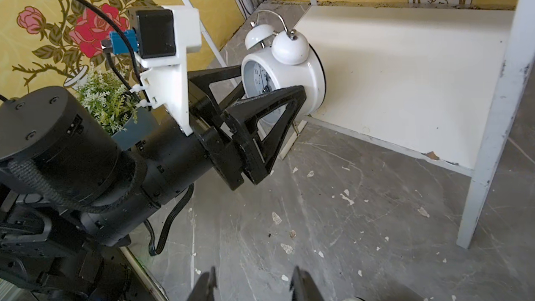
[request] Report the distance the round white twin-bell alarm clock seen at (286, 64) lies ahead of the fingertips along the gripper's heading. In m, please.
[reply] 0.204
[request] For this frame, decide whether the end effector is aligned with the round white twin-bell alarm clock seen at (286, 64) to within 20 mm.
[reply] no
